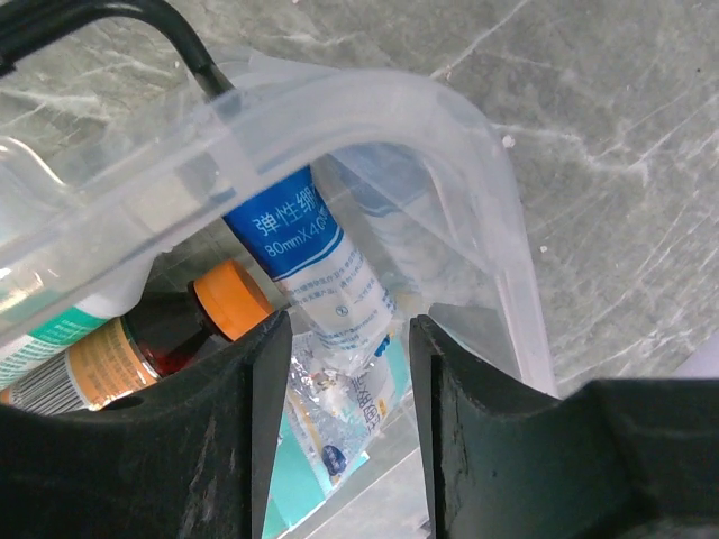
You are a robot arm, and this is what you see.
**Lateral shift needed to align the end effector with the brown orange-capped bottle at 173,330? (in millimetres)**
Left: 64 mm.

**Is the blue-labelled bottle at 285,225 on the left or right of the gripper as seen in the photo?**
Left.

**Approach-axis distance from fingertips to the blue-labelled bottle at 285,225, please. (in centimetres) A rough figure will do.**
Roughly 2 cm.

